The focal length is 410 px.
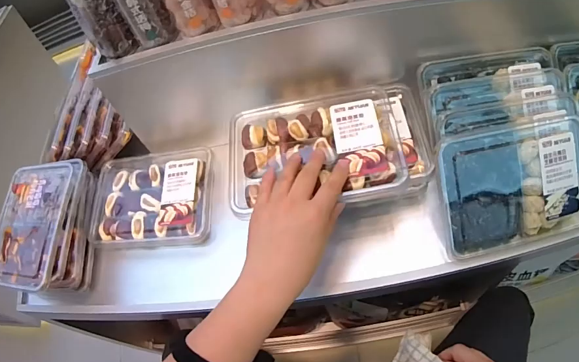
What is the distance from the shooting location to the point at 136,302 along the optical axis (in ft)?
1.839

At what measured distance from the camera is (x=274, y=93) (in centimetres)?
60.1

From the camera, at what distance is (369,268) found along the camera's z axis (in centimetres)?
62.6

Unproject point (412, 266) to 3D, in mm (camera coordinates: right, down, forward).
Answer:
(194, 138, 612)

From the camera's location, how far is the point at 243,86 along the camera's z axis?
621mm

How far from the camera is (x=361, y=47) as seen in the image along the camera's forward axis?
560 millimetres

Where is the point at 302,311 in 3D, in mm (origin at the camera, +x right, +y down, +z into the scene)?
(31, 338, 1004)

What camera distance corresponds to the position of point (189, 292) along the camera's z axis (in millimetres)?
554

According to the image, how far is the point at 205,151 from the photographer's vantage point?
0.609m

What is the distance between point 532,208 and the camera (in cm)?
43.9

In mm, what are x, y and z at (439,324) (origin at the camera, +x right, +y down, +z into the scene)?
(390, 386, 970)

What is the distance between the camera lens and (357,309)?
881 mm
